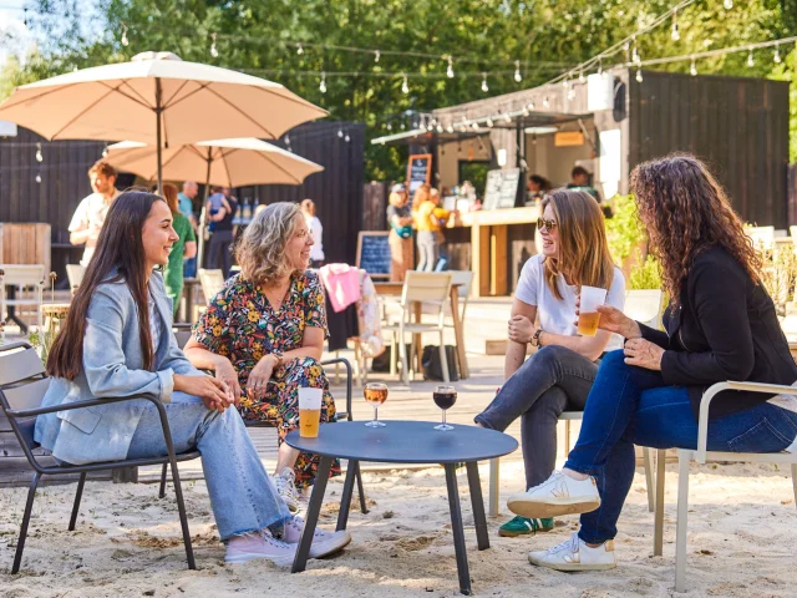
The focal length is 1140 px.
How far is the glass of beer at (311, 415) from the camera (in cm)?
338.1
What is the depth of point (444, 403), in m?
3.687
